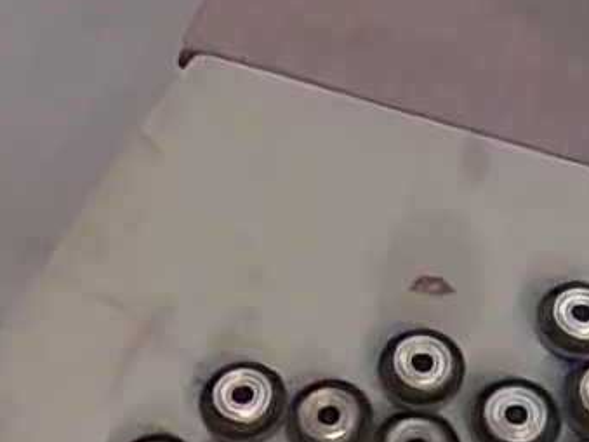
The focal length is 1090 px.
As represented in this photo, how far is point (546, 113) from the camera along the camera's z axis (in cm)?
48.2

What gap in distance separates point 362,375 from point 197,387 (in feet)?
0.21

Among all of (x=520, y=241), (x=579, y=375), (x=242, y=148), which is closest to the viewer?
(x=579, y=375)

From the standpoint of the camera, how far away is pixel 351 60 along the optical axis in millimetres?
510

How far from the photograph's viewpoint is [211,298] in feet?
1.47

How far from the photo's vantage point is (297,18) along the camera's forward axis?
0.53 metres

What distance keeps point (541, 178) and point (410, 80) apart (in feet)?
0.26

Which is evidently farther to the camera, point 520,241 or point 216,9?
point 216,9

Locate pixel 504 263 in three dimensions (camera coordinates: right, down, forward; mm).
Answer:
(85, 17, 438)

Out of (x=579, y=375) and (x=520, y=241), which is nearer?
(x=579, y=375)

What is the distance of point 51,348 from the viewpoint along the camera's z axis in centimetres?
44.2

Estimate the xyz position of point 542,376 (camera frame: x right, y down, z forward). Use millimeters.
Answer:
(93, 58, 404)

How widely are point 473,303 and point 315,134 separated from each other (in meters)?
0.11

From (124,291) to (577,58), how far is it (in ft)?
0.76

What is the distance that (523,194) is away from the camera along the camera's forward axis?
0.46 meters

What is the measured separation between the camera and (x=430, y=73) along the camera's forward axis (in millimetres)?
502

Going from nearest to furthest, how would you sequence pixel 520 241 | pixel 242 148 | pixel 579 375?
pixel 579 375, pixel 520 241, pixel 242 148

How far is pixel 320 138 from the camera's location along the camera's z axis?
0.49m

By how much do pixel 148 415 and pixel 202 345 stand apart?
0.113 ft

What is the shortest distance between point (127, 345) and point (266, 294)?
59 mm

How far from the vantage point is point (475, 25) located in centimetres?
51.3

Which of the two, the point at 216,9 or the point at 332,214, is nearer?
the point at 332,214

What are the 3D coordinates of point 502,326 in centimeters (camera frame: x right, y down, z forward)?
(8.1, 4.1, 42.1)
